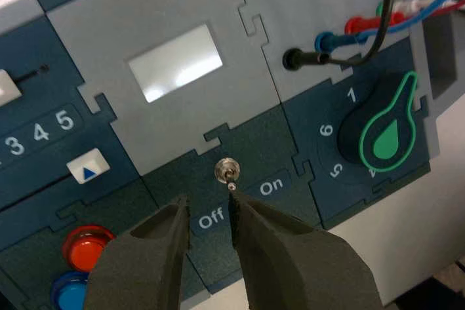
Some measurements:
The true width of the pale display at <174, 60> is 26 millimetres.
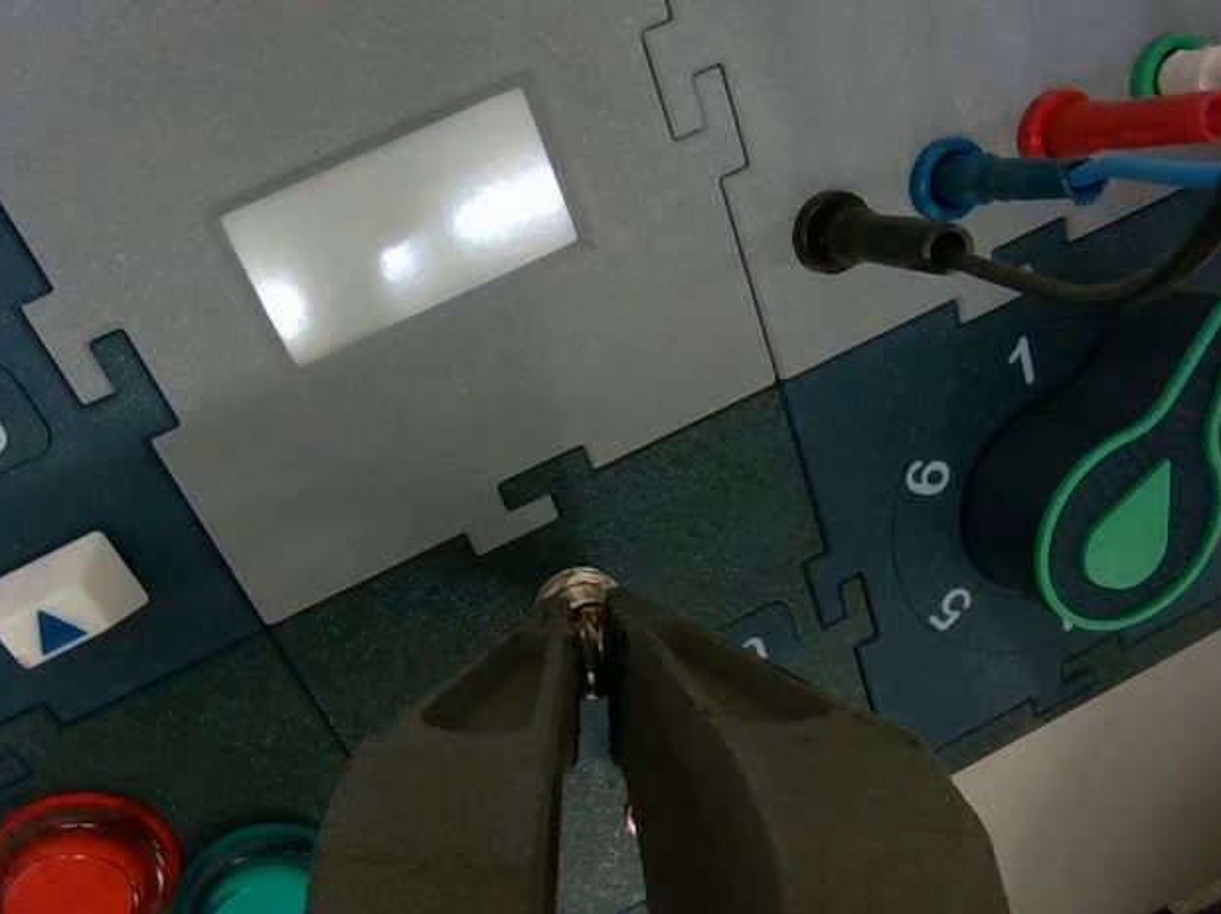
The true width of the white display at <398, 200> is 24 millimetres.
